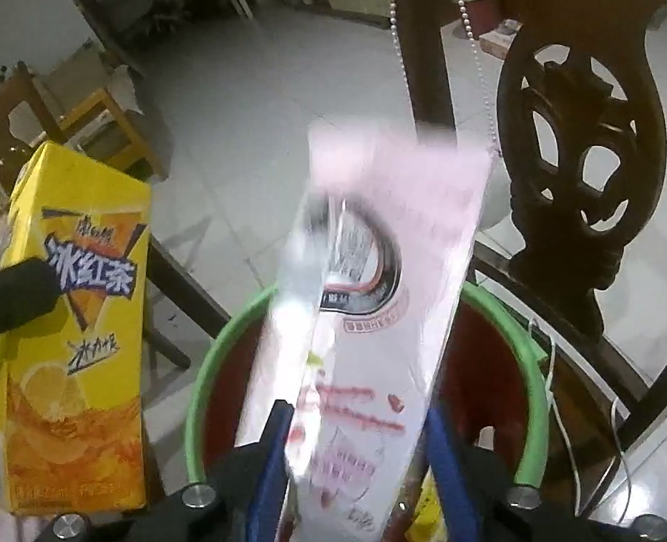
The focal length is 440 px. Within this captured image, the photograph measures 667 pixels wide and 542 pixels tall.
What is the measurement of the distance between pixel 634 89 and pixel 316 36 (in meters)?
2.828

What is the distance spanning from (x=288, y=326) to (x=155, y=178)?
7.323 feet

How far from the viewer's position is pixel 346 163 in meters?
0.132

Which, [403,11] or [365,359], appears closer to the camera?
[365,359]

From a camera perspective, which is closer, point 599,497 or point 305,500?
point 305,500

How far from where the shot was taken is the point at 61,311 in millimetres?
130

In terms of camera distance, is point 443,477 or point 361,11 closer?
point 443,477

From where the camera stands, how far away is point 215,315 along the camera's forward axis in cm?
101.7

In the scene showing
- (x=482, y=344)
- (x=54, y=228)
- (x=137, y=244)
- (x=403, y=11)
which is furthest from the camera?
(x=403, y=11)

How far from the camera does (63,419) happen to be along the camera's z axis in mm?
121

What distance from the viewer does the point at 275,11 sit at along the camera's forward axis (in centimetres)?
355.8

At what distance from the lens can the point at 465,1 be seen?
1.747m

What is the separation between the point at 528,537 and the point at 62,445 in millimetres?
137

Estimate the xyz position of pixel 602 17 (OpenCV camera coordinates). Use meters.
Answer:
(0.172, -0.172, 0.214)

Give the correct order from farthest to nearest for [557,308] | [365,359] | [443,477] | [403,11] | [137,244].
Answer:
[557,308] > [403,11] > [137,244] > [365,359] > [443,477]

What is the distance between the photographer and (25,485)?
0.100 meters

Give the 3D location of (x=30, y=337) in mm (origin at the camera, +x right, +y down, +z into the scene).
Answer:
(-100, 19, 118)

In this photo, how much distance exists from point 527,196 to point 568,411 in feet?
0.807

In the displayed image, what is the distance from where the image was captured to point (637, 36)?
0.656 ft

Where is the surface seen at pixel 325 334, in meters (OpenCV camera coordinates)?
(-0.002, 0.016, 0.114)

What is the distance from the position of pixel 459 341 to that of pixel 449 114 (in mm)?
253

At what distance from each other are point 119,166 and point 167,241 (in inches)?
26.75

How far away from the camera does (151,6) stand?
4327mm
